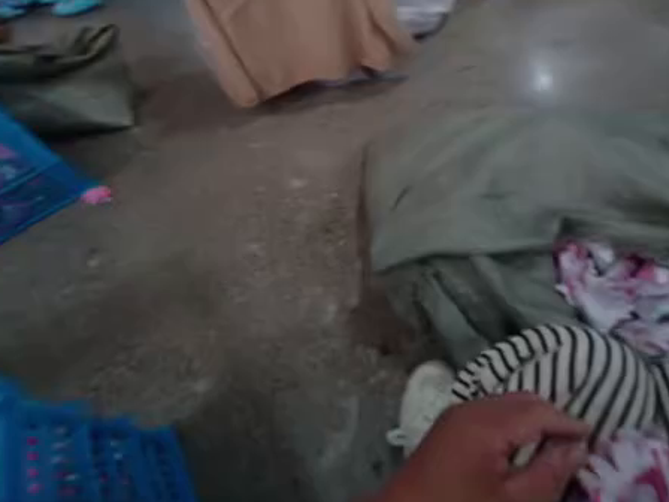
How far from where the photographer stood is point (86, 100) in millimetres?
1452

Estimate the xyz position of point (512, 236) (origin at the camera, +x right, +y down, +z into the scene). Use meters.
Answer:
(0.276, -0.031, 0.714)

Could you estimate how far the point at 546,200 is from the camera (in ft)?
2.34

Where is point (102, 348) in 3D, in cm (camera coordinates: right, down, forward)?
(-44.4, 22.2, 107.0)

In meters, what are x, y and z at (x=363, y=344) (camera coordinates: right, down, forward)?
(0.059, 0.202, 0.933)

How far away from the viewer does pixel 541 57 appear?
132.3 centimetres

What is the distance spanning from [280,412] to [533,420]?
669mm

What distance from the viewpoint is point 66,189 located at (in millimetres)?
1338

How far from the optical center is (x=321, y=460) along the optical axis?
33.06 inches

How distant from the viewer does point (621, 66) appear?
1.23m

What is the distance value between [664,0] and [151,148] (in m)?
2.03

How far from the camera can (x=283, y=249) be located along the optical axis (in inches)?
43.28

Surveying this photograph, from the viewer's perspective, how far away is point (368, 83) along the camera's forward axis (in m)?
1.39

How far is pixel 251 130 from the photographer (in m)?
1.44
